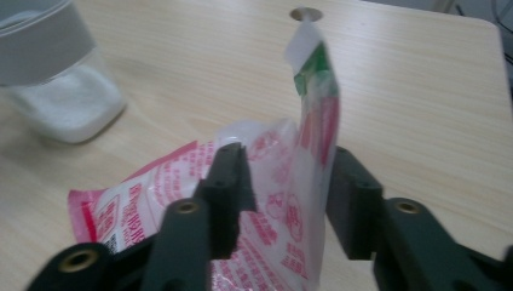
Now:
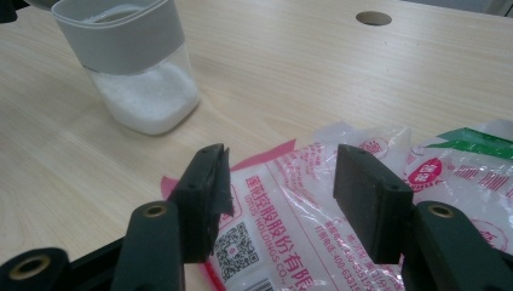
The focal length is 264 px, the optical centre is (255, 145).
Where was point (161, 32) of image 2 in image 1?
[61, 40]
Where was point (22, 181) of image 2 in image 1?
out of view
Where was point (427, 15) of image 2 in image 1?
[355, 10]
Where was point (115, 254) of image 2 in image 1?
on the gripper
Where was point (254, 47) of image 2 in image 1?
[187, 48]
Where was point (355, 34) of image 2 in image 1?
[286, 31]
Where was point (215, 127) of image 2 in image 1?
[140, 131]
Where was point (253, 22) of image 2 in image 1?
[189, 22]
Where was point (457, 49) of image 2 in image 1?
[378, 42]
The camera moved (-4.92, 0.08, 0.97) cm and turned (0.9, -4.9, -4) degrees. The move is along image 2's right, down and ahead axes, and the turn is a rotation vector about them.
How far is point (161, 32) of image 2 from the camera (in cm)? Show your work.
Same point in image 1: (61, 40)
Lens distortion: small
Without the rotation = (61, 40) rotated by (-0.9, 4.9, 4) degrees = (102, 39)
Shift in x = 102 − 161 = -59 px
Pixels from centre = 102 − 255 = -153 px
Depth = (focal length × move right − pixels from centre × move ahead) ÷ shift = (264 × (-4.92) − (-153) × 0.97) ÷ (-59) = (-1298.88 − (-148.41)) ÷ (-59) = -1150.47 ÷ (-59) = 19.5 cm
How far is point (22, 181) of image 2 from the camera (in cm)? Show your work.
Same point in image 1: out of view, so can't triangulate
Depth ≈ 21.7 cm
